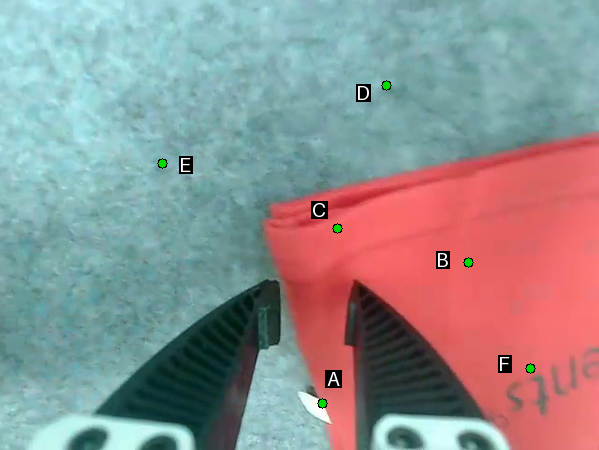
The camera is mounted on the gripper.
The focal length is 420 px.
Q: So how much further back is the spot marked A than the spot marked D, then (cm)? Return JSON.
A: {"answer_cm": 3.6}
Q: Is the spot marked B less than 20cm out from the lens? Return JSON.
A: {"answer": true}
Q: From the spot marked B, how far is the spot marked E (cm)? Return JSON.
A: {"answer_cm": 10.0}
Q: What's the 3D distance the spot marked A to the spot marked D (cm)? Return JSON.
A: {"answer_cm": 11.3}
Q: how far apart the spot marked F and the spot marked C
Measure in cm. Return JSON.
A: {"answer_cm": 8.8}
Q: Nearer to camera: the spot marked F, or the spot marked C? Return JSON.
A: {"answer": "spot marked C"}
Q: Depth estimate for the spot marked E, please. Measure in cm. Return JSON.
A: {"answer_cm": 12.7}
